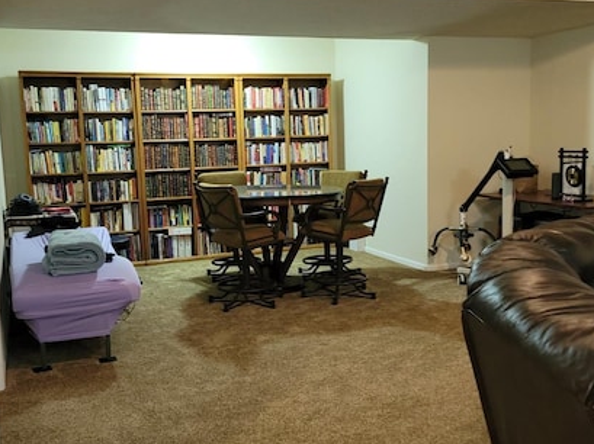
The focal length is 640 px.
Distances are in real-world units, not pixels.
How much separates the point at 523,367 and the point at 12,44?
5.90 meters

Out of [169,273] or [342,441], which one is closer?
[342,441]

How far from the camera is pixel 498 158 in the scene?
4.97 metres

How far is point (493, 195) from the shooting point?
5530mm

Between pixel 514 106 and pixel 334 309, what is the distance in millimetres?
2728

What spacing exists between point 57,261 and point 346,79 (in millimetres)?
4151

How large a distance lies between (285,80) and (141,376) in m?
4.04

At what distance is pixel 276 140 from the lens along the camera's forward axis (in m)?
6.80

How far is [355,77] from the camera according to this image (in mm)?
6676

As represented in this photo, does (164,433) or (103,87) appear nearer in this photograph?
(164,433)

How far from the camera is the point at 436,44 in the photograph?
17.8 ft

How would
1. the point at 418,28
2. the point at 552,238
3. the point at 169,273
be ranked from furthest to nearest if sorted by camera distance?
the point at 169,273, the point at 418,28, the point at 552,238

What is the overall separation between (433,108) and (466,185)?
77 cm

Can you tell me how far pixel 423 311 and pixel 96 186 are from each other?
3.51 meters

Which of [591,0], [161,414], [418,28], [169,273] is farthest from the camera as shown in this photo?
[169,273]

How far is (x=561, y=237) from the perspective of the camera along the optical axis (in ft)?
7.80

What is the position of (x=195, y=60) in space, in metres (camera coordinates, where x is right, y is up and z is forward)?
(-1.02, 1.63, 6.48)

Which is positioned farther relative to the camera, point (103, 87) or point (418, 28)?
point (103, 87)

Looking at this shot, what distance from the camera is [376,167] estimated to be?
6.46 m

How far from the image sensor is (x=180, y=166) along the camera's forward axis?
21.3 ft

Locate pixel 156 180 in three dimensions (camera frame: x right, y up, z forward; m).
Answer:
(-1.40, 0.41, 6.46)

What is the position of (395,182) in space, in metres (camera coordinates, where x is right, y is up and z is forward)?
(0.95, 0.38, 6.14)

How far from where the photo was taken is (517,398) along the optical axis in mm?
1534
